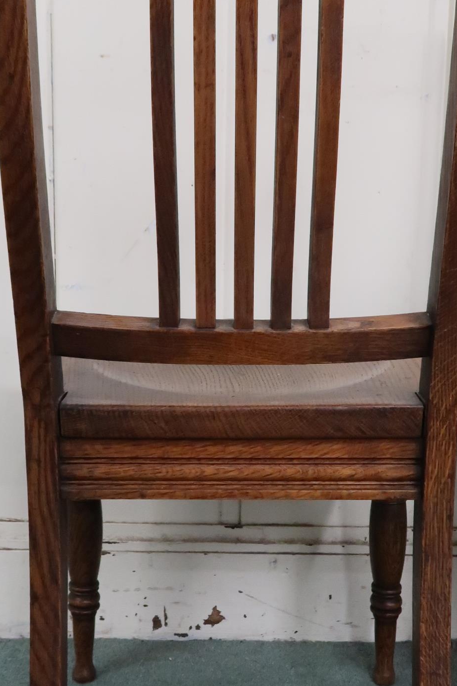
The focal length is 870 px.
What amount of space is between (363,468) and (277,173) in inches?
11.4

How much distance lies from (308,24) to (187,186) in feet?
0.98

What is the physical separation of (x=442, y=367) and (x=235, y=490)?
0.23 m

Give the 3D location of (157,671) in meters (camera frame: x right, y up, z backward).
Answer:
(-0.11, -0.51, -1.34)

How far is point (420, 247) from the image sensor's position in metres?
1.36

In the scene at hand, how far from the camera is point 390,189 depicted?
135 cm

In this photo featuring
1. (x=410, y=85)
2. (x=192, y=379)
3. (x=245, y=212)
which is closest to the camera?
(x=245, y=212)

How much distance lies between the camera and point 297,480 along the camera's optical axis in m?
0.83

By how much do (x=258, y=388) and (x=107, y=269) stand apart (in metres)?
0.54

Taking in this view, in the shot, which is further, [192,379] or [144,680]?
[144,680]

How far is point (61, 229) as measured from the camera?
1358mm

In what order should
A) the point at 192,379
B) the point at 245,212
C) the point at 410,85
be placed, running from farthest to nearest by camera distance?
the point at 410,85, the point at 192,379, the point at 245,212

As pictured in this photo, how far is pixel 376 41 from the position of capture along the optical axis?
1.30 m

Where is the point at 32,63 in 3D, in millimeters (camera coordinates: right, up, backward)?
(-164, 232, -735)

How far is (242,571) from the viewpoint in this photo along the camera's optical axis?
1426 millimetres

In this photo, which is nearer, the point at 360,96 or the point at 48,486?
the point at 48,486

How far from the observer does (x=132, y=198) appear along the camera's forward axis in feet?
4.40

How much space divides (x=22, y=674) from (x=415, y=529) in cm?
77

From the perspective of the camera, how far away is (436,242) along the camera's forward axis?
0.80m

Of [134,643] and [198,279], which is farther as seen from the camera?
[134,643]

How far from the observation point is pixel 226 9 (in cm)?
133

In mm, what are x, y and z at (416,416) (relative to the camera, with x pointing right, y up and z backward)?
(177, -70, -815)

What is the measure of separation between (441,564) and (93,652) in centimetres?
74
